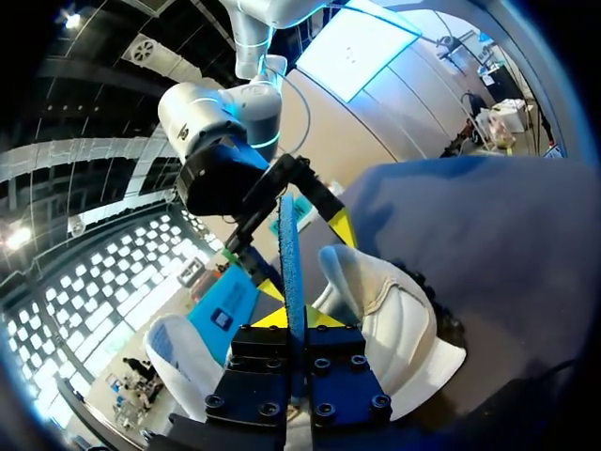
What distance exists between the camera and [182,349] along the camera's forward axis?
97 mm

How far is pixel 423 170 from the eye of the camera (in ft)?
1.165

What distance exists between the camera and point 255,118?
0.280m

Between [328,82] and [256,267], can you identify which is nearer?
[256,267]

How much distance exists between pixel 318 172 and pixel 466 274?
2.011m

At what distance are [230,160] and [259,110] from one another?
0.601 ft

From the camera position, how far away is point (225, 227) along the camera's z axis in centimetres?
261.0

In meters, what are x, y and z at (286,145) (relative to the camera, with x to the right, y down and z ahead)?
(-0.130, -0.912, 1.994)

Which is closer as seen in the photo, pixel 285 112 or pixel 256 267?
pixel 256 267

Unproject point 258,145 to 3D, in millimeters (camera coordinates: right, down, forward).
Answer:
(-74, -156, 336)

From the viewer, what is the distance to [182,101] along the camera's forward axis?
20.6 centimetres

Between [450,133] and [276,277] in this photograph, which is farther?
[450,133]

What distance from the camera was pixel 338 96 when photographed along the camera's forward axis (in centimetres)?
152.1

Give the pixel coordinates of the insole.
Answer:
(289, 235)

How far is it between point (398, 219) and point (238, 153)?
27.6 centimetres

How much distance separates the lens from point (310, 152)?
1968 millimetres

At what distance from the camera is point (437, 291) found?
149 mm

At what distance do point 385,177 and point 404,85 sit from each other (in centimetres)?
193.9
